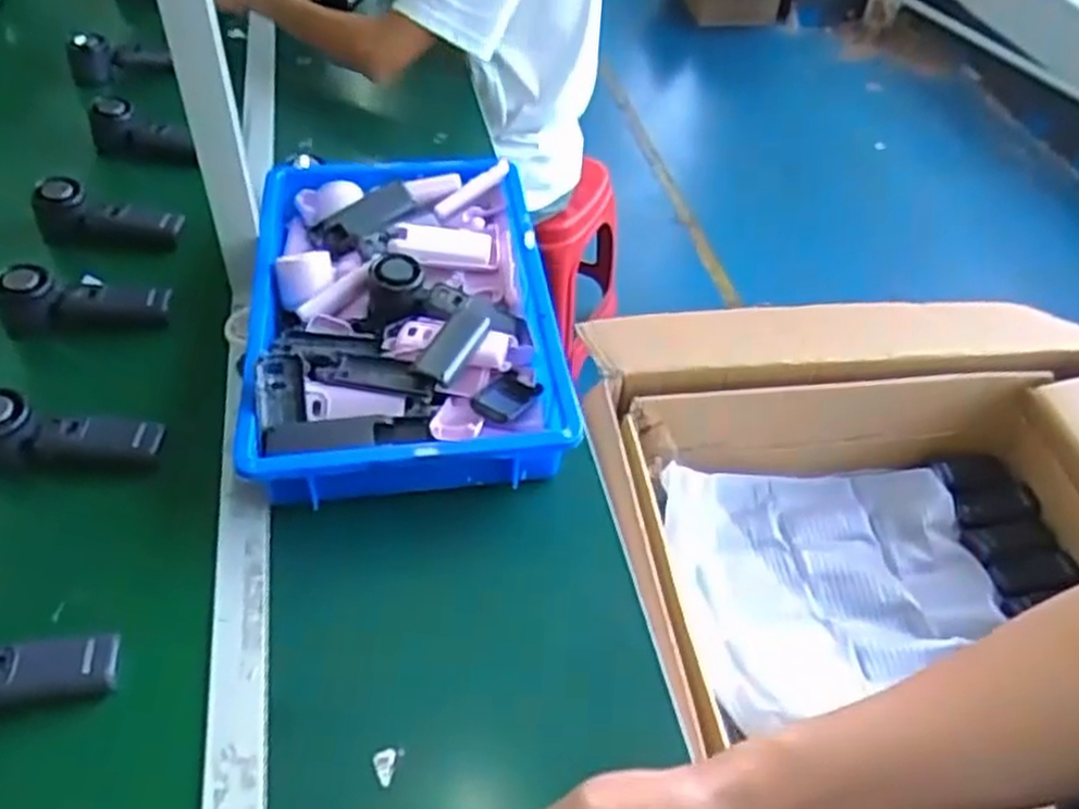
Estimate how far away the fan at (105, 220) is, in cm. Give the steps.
Opposite edges: (32, 208), (184, 220)
True size ≈ 17.5 cm
Size in pixels = √((184 − 32)² + (220 − 208)²) = 152 px
Focal length ≈ 860 px
Distance = focal length × true size / size in pixels = 860 × 17.5 / 152 = 99.0 cm
